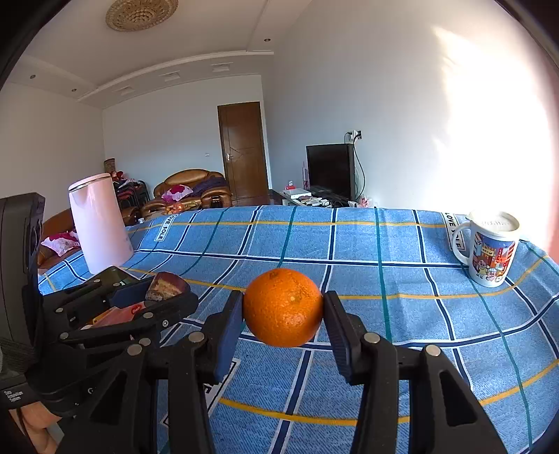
What's the depth of the point at (389, 154) in this frame, in cm? -> 122 cm.
I'm wondering how far the point at (278, 56) is from the point at (285, 107). Report lengths in cm. -> 97 cm.
Is the point at (285, 107) or the point at (248, 157) the nearer one? -> The point at (285, 107).
How much distance separates the camera from the point at (185, 96), in cm? -> 325 cm.
Give an estimate of the distance between the point at (389, 154) and the point at (185, 96). Report lengths in cm. -> 404 cm.
i need the depth for the point at (148, 363)
Report lengths in cm. -> 6 cm.
Please report the distance between the lens and the point at (278, 56). Report lengths in cm. -> 245 cm.
distance from camera to the point at (214, 63), in cm? -> 267 cm.
